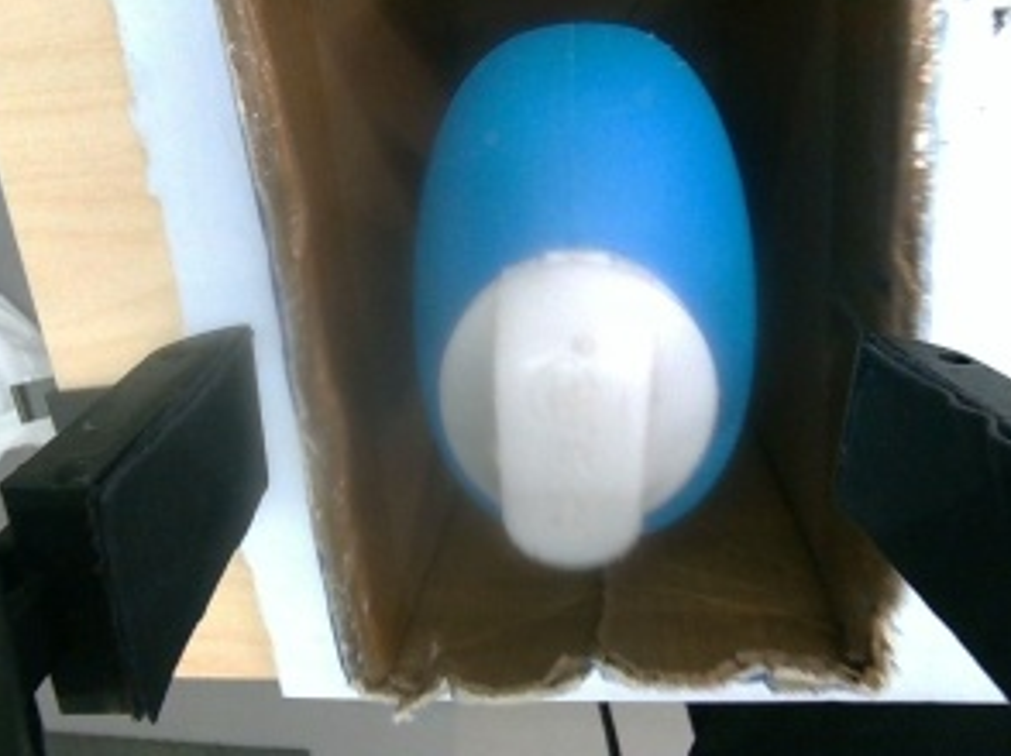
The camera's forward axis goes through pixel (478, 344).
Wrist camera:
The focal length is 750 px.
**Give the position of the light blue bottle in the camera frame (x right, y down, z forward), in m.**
(0.010, -0.007, 0.070)

